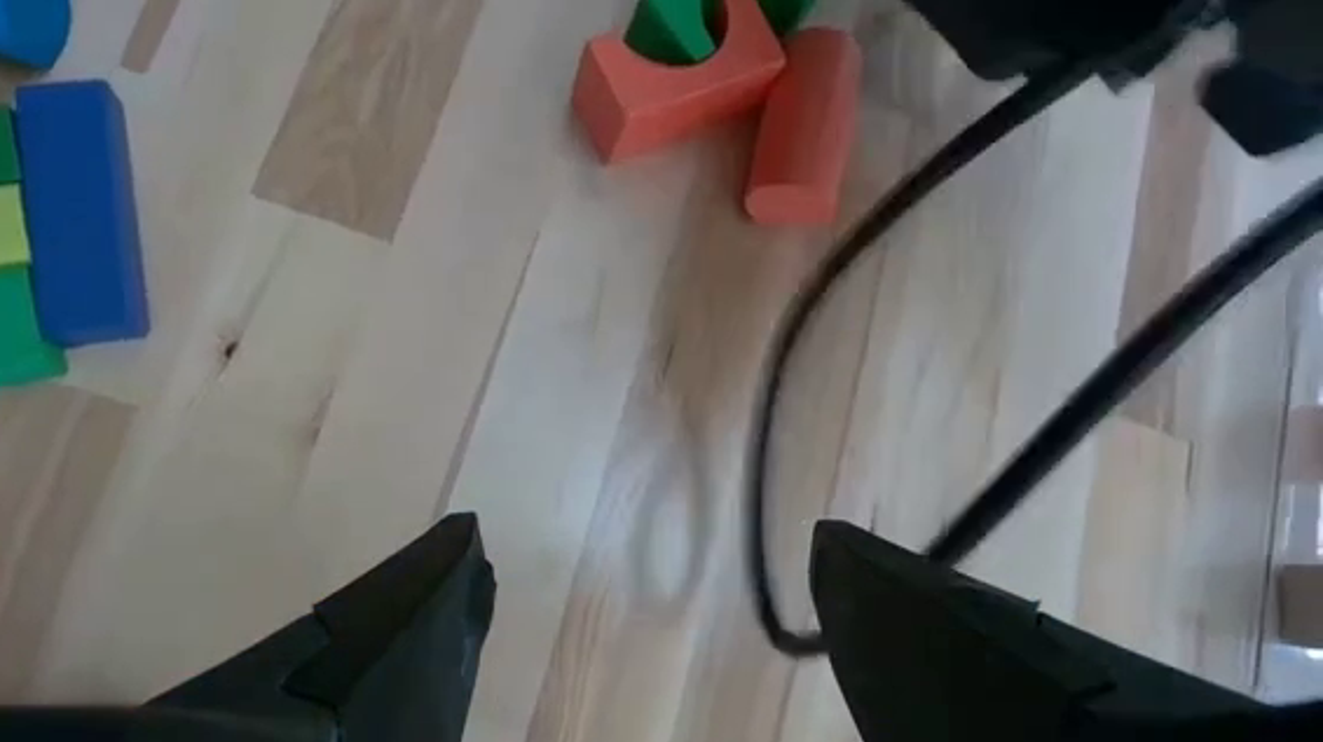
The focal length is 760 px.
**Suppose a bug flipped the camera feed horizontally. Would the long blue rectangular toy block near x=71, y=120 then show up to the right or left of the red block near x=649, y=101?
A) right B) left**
A

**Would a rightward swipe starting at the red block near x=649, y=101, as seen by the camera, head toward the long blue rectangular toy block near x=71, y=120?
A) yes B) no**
B

